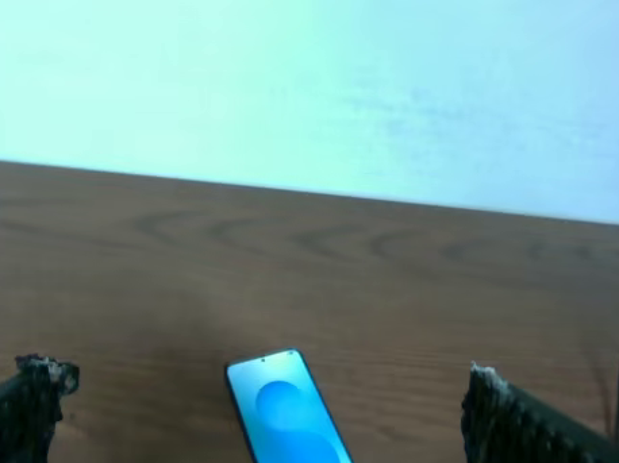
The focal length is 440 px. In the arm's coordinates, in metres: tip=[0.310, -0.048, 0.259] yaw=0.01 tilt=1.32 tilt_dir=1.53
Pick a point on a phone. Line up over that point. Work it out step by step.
Phone: at (296, 446)
Where the gripper would land: below the picture
Error right in the picture ~ 0.070 m
Error up in the picture ~ 0.109 m
Picture right, in the arm's axes = (cos(yaw), sin(yaw)) = (cos(0.01), sin(0.01)) = (1.000, 0.010)
Picture up, in the arm's axes = (-sin(yaw), cos(yaw)) = (-0.010, 1.000)
Move = error right * picture right + error up * picture up = 0.070 * (1.000, 0.010) + 0.109 * (-0.010, 1.000) = (0.069, 0.110) m
Goal = tip + move = (0.310, -0.048) + (0.069, 0.110) = (0.379, 0.062) m
Distance to move = sqrt(0.069**2 + 0.110**2) = 0.130 m
Already lined up (within 0.02 m)? 0.130 >= 0.02, so no
